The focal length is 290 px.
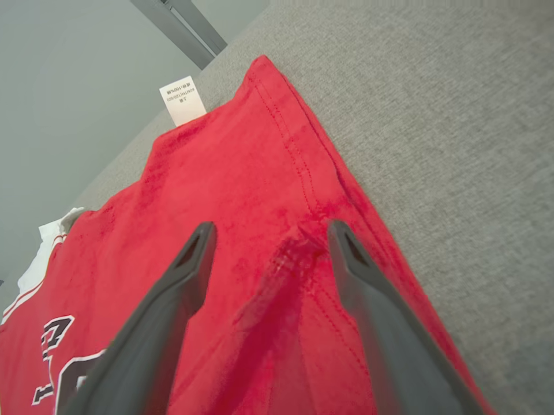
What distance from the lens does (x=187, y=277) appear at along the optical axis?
0.263 feet

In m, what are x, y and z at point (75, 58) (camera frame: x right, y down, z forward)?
(-0.370, -0.276, 0.497)

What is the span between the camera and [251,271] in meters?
0.134

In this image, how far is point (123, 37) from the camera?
496 mm

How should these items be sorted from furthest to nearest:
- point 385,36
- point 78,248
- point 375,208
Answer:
point 78,248 > point 385,36 > point 375,208

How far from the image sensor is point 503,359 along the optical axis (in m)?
0.085

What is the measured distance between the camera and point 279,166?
153mm

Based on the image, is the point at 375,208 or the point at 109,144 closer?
the point at 375,208

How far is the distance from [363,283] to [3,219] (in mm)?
985

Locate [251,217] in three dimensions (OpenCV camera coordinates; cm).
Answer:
(-1.3, 0.5, 14.9)

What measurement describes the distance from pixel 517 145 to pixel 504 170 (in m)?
0.010

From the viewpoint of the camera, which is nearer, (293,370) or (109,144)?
(293,370)

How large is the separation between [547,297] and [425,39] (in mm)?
122

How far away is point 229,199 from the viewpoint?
0.536 feet

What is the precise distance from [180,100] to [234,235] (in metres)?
0.121

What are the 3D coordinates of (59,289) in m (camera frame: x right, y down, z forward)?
(-0.178, 0.068, 0.223)

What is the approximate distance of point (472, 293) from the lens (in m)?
0.094

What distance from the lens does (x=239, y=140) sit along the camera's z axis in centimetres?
17.9

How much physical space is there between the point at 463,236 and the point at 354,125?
0.070 m

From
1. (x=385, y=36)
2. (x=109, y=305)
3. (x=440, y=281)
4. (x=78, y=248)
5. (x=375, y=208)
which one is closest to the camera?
(x=440, y=281)

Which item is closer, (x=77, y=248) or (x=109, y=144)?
(x=77, y=248)

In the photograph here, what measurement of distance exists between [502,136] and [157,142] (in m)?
0.204

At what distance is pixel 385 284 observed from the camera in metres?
0.078
